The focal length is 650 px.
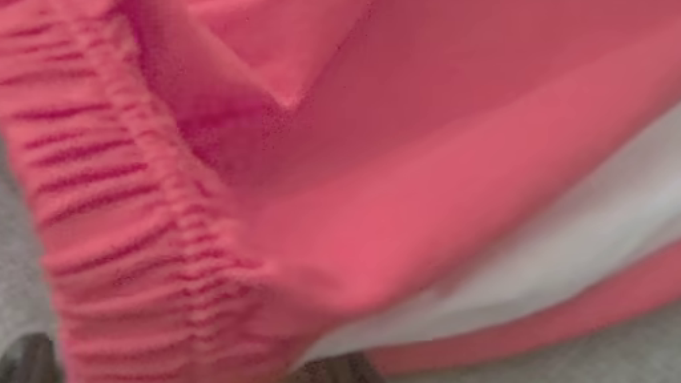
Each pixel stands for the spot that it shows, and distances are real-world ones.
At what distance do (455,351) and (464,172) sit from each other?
0.101 ft

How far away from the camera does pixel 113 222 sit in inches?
2.90

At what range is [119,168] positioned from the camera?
0.246ft

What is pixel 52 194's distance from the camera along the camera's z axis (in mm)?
72

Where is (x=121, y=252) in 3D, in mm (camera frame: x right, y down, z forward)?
(-25, 7, 73)

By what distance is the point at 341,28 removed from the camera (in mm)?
123

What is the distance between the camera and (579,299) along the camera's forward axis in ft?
0.430

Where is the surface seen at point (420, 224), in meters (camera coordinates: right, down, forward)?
(0.012, 0.005, 0.104)

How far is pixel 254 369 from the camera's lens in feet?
0.272

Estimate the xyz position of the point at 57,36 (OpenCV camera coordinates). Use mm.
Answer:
(-36, -20, 82)

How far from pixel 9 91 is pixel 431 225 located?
6.3 cm

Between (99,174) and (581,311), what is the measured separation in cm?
9.4

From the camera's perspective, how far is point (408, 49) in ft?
0.463

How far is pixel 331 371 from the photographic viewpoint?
94 mm

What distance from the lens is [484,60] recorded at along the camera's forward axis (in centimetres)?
14.8
